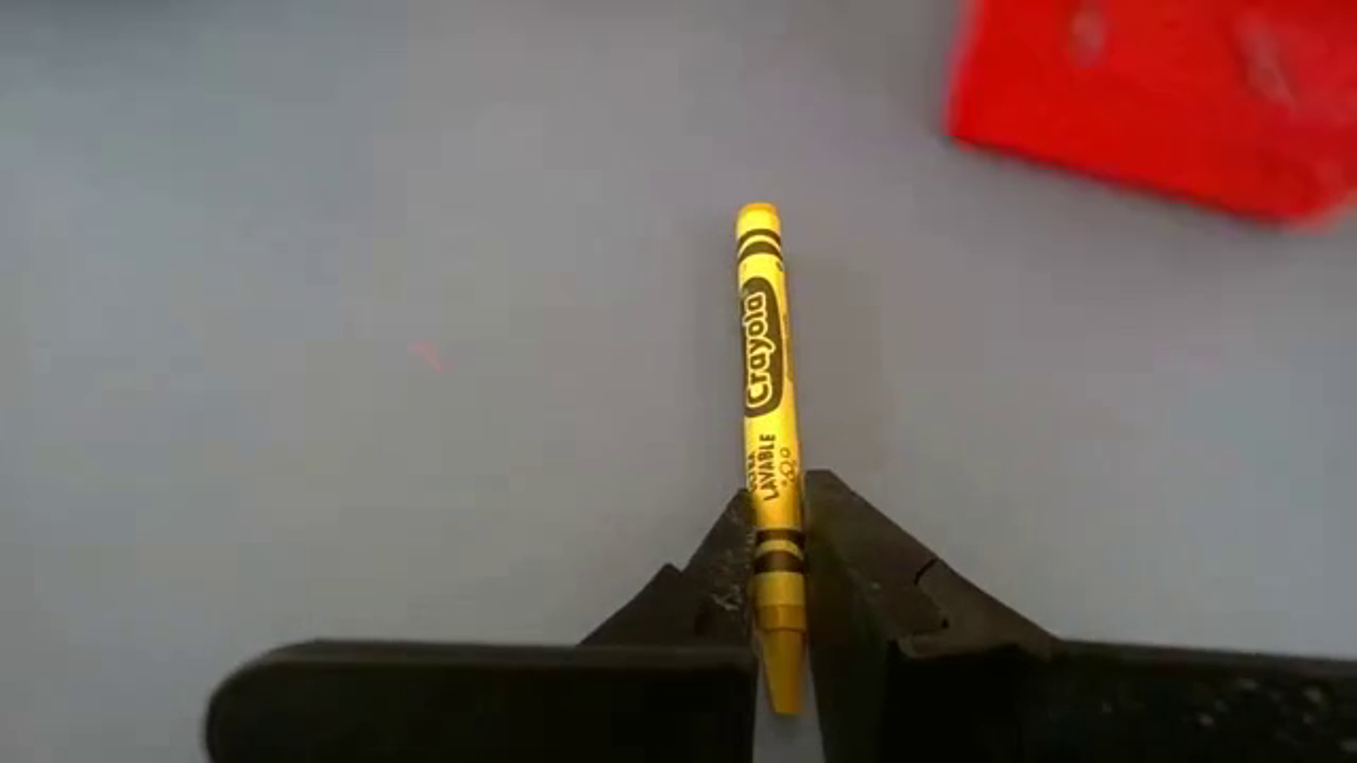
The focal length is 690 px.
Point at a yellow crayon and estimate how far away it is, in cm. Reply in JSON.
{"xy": [762, 456], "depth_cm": 10.5}
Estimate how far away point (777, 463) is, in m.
0.103
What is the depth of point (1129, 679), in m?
0.034
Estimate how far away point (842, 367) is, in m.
0.136
